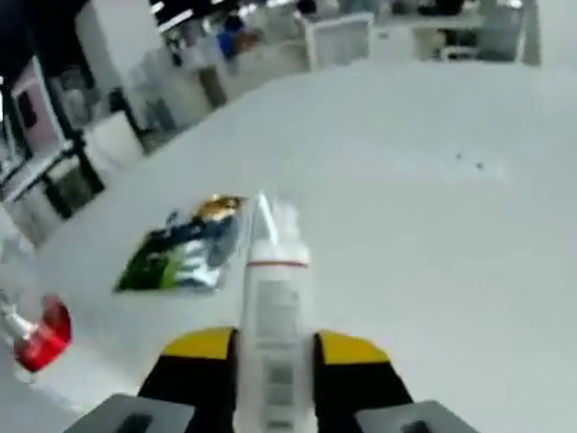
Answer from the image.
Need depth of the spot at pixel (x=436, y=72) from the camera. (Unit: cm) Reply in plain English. The depth of the spot at pixel (x=436, y=72) is 61.9 centimetres.
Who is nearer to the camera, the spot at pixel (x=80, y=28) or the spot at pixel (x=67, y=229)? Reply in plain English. Between the spot at pixel (x=80, y=28) and the spot at pixel (x=67, y=229), the one more in the foreground is the spot at pixel (x=67, y=229).
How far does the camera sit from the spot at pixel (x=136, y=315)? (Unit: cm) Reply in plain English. The depth of the spot at pixel (x=136, y=315) is 26.6 centimetres.
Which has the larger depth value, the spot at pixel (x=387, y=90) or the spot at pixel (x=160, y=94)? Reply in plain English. When the spot at pixel (x=387, y=90) and the spot at pixel (x=160, y=94) are compared by camera distance, the farther is the spot at pixel (x=160, y=94).
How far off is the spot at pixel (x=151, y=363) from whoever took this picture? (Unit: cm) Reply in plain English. As far as I can tell, the spot at pixel (x=151, y=363) is 21.6 centimetres from the camera.
